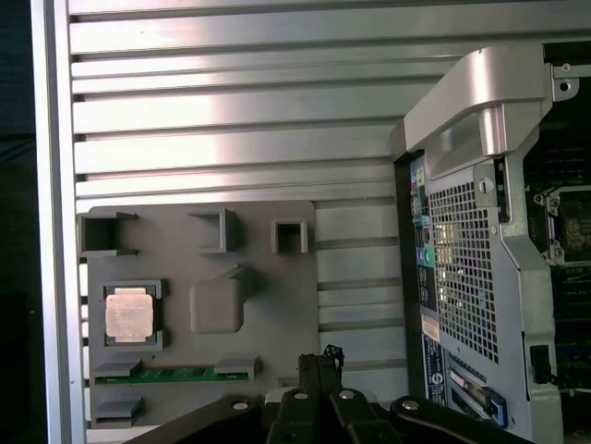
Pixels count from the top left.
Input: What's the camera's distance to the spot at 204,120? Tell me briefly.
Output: I'd estimate 36.0 cm.
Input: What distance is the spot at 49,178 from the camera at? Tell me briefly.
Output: Close to 35.6 cm.
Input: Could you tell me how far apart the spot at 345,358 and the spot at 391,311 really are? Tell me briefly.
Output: Estimated: 6.4 cm.
